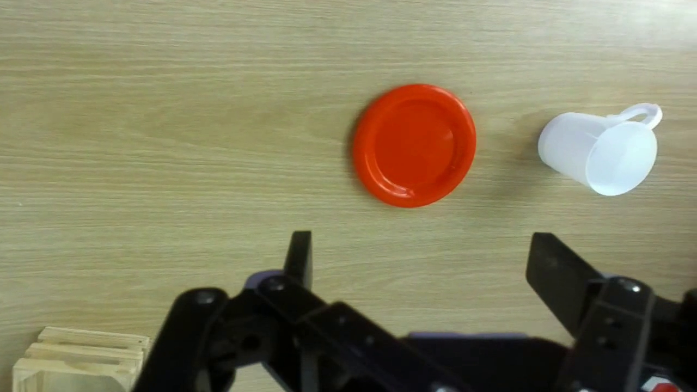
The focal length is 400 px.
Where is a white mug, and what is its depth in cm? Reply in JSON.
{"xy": [599, 148], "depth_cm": 38.3}
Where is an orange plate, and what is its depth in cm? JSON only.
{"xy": [415, 143], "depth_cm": 43.8}
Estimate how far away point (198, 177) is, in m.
0.420
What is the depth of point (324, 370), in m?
0.098
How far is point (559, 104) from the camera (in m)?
0.452
